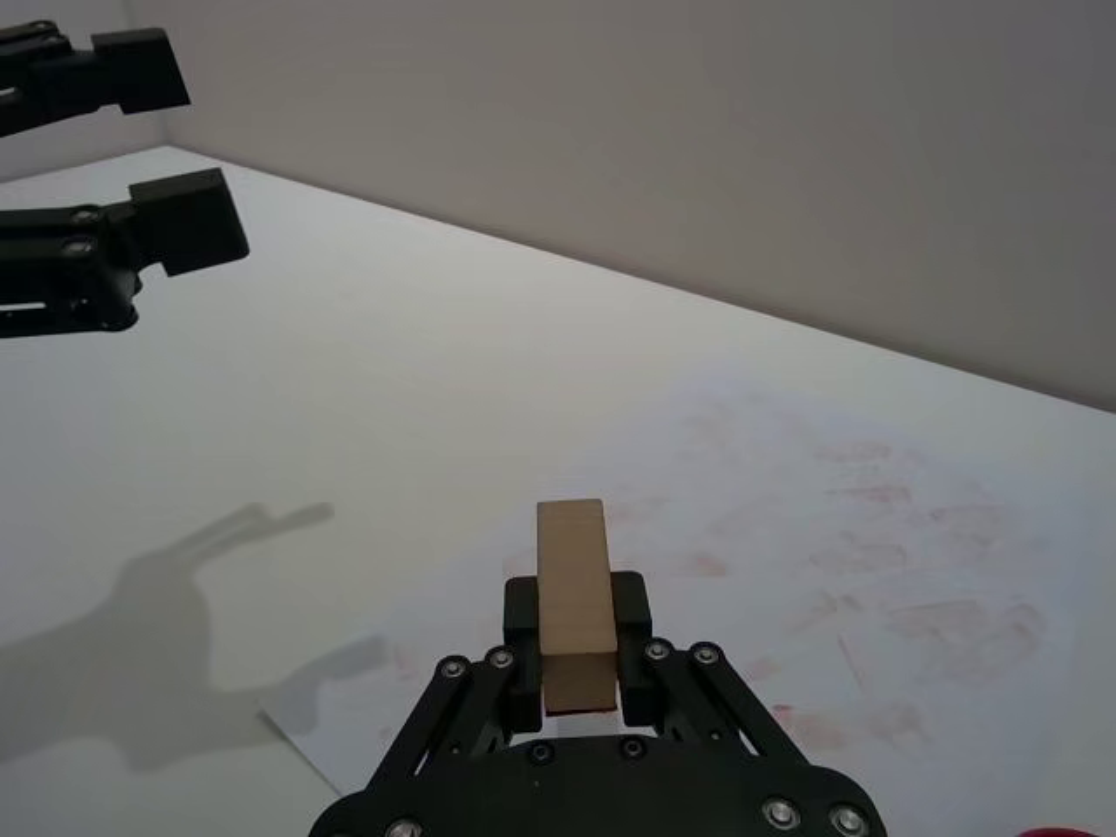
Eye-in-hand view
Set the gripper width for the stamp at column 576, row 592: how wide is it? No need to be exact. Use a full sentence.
The true width of the stamp at column 576, row 592 is 19 millimeters.
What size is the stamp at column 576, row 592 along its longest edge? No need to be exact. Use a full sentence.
From one end to the other, the stamp at column 576, row 592 is roughly 52 millimeters.
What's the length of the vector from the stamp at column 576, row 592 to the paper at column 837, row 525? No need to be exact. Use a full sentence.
The stamp at column 576, row 592 and the paper at column 837, row 525 sit about 185 millimeters from each other.
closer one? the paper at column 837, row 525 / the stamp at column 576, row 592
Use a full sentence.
Out of the paper at column 837, row 525 and the stamp at column 576, row 592, closest to the camera is the stamp.
